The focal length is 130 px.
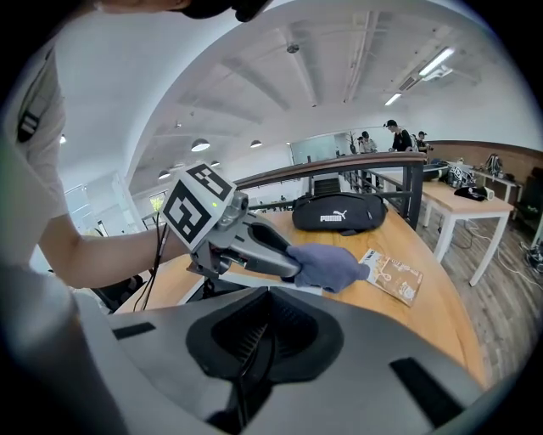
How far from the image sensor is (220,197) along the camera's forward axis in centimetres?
13.0

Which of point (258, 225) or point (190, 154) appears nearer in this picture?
point (258, 225)

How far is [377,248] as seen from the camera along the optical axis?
0.994ft

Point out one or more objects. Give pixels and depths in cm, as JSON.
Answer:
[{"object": "cloth", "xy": [327, 265], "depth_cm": 15.3}]

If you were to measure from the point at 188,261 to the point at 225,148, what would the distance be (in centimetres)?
645.9

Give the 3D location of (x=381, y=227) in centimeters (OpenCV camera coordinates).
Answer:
(39.1, 1.6, 37.5)

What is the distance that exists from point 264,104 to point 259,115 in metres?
0.592

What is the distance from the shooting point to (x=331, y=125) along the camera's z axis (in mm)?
4070

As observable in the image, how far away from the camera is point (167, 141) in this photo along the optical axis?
309.2cm

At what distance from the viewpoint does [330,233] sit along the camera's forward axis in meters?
0.439

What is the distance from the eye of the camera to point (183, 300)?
0.692 ft

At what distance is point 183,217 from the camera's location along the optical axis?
118 millimetres

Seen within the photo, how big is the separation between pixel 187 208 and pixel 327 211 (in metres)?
0.427

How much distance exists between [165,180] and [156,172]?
569 mm

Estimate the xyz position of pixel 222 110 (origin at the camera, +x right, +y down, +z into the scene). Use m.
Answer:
(-1.502, -3.438, 3.063)

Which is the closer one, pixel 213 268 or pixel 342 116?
pixel 213 268

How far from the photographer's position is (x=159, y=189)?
4.275 m

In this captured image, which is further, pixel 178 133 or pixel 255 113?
pixel 255 113
